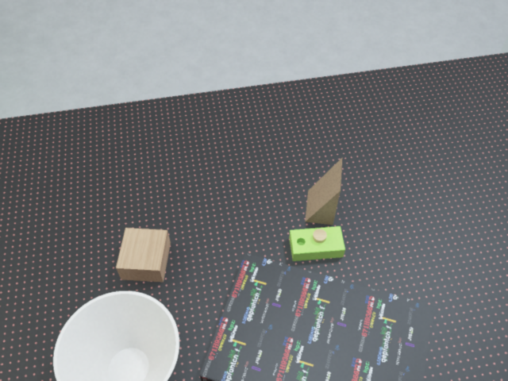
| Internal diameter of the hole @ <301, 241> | 0.012 m |
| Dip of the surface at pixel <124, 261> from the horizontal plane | 0 deg |
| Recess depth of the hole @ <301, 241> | 0.012 m |
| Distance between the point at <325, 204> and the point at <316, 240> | 0.051 m |
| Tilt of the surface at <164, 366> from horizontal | 59 deg |
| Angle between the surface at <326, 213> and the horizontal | 90 deg |
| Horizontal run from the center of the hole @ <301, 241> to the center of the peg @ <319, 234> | 0.026 m |
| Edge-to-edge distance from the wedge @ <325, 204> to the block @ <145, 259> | 0.196 m |
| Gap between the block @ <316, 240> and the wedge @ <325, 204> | 0.016 m |
